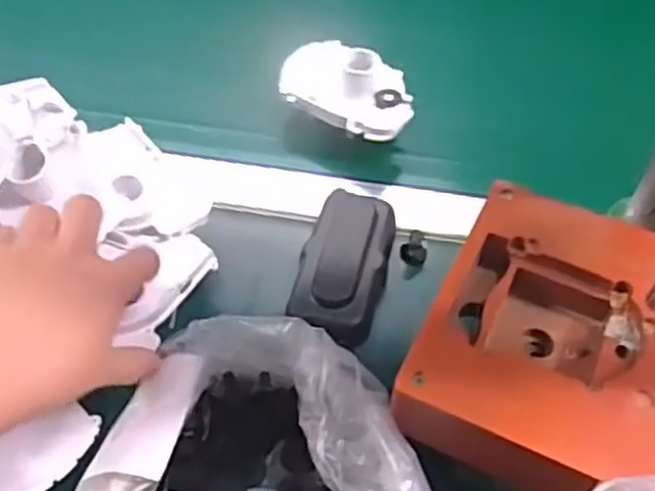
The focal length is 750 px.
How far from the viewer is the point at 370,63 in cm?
51.8

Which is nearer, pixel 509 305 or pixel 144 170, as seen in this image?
pixel 509 305

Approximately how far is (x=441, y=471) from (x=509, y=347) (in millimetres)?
75

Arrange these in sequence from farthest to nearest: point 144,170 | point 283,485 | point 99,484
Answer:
point 144,170
point 283,485
point 99,484

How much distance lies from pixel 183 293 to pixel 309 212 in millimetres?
111

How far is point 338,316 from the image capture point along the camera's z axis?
0.428 m

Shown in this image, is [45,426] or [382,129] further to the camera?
[382,129]

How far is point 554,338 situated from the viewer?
0.398 m

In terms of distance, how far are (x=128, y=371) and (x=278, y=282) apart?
131 millimetres

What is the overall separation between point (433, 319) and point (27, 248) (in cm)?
19.6

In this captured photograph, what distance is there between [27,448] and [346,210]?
0.738 ft

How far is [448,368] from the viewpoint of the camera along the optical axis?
1.163ft

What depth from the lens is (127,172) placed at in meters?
0.460

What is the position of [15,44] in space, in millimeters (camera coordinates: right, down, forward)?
(-746, -480, 1792)

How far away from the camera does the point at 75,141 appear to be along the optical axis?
0.451 meters

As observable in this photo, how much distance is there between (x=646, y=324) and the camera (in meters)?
0.373

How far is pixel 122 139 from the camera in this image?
47.0 cm

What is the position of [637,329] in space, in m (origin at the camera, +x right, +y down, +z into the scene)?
(0.156, 0.042, 0.377)

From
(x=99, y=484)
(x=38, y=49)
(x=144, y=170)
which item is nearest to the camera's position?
(x=99, y=484)

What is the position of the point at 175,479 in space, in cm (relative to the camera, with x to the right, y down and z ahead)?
(-7.7, 11.8, 37.4)

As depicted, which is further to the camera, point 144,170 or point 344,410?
point 144,170

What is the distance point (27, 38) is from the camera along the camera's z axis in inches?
70.03

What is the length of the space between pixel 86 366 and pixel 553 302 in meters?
0.244
